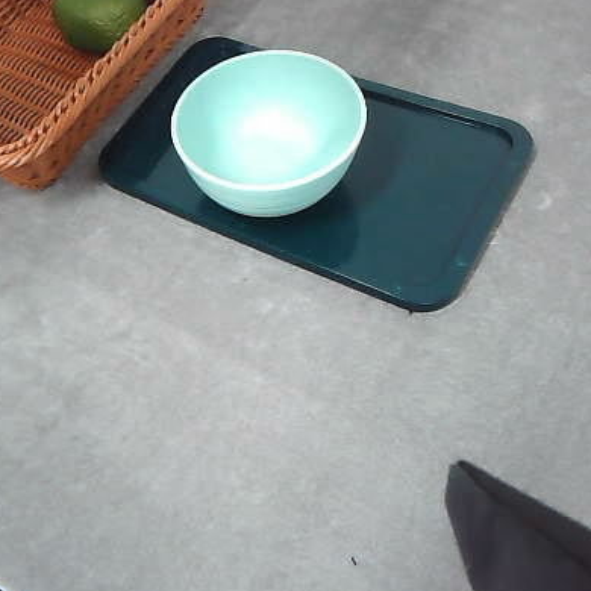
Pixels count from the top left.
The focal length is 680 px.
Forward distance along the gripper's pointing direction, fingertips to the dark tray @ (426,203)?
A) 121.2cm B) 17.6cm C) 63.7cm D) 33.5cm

D

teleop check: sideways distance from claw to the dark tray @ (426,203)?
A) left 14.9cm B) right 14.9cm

B

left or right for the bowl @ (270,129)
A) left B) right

B

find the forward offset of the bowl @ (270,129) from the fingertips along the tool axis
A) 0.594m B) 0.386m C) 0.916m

B

